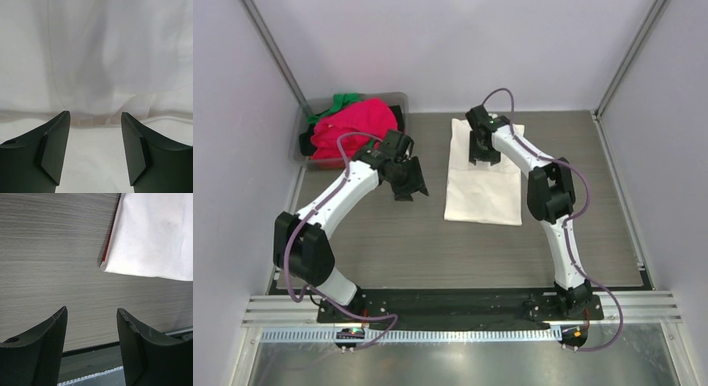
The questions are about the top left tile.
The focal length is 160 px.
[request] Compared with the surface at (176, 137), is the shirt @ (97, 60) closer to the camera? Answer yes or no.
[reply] yes
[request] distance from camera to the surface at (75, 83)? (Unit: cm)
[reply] approx. 18.0 centimetres
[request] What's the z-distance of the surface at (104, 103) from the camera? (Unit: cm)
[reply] approx. 19.0 centimetres
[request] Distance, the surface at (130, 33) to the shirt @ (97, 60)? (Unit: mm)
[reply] approx. 43 millimetres
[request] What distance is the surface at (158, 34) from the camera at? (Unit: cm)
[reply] approx. 16.0 centimetres
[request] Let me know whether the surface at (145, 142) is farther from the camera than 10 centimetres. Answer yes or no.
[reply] no
